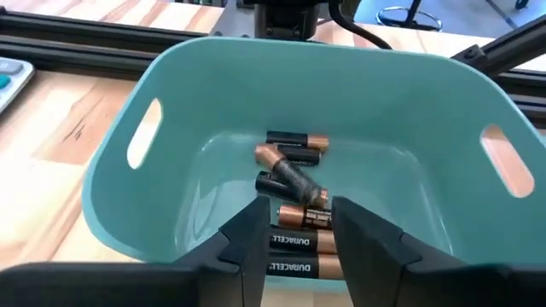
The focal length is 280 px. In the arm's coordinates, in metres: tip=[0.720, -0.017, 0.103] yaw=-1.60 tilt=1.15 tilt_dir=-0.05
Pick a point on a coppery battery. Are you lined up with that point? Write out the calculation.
Coppery battery: at (311, 196)
Going straight down, the gripper lands at: (289, 269)
Gap right in the picture ≈ 0.016 m
Gap up in the picture ≈ 0.044 m
Picture right, in the arm's axes = (cos(yaw), sin(yaw)) = (cos(-1.60), sin(-1.60)) = (-0.029, -1.000)
Picture up, in the arm's axes = (-sin(yaw), cos(yaw)) = (1.000, -0.029)
Move = gap right × picture right + gap up × picture up = 0.016 × (-0.029, -1.000) + 0.044 × (1.000, -0.029) = (0.044, -0.017) m
Target = tip + move = (0.720, -0.017) + (0.044, -0.017) = (0.764, -0.034) m
Distance to move = √(0.044² + (-0.017)²) = 0.047 m
Lined up (within 0.02 m)? 0.047 ≥ 0.02, so no
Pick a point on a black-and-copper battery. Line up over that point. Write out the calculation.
Black-and-copper battery: at (319, 267)
Going straight down, the gripper lands at: (289, 269)
Gap right in the picture ≈ 0.017 m
Gap up in the picture ≈ 0.002 m
Picture right, in the arm's axes = (cos(yaw), sin(yaw)) = (cos(-1.60), sin(-1.60)) = (-0.029, -1.000)
Picture up, in the arm's axes = (-sin(yaw), cos(yaw)) = (1.000, -0.029)
Move = gap right × picture right + gap up × picture up = 0.017 × (-0.029, -1.000) + 0.002 × (1.000, -0.029) = (0.002, -0.017) m
Target = tip + move = (0.720, -0.017) + (0.002, -0.017) = (0.722, -0.034) m
Distance to move = √(0.002² + (-0.017)²) = 0.017 m
Lined up already (within 0.02 m)? 0.017 < 0.02, so yes
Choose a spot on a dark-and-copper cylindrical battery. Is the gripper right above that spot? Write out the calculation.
Dark-and-copper cylindrical battery: at (293, 139)
Going straight down, the gripper lands at: (289, 269)
Gap right in the picture ≈ 0.006 m
Gap up in the picture ≈ 0.101 m
Picture right, in the arm's axes = (cos(yaw), sin(yaw)) = (cos(-1.60), sin(-1.60)) = (-0.029, -1.000)
Picture up, in the arm's axes = (-sin(yaw), cos(yaw)) = (1.000, -0.029)
Move = gap right × picture right + gap up × picture up = 0.006 × (-0.029, -1.000) + 0.101 × (1.000, -0.029) = (0.101, -0.009) m
Target = tip + move = (0.720, -0.017) + (0.101, -0.009) = (0.821, -0.026) m
Distance to move = √(0.101² + (-0.009)²) = 0.101 m
Lined up (within 0.02 m)? 0.101 ≥ 0.02, so no
